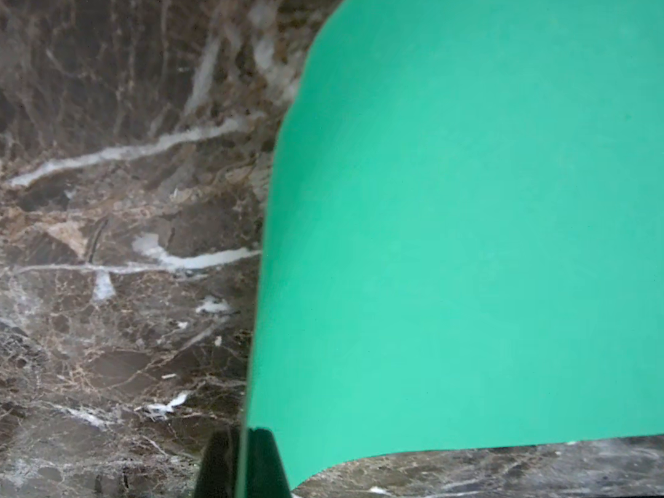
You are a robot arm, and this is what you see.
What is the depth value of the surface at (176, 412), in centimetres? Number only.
18.8
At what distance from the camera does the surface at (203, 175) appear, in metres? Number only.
0.115
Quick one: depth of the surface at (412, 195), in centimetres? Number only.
12.6
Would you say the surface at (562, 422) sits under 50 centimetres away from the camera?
Yes.
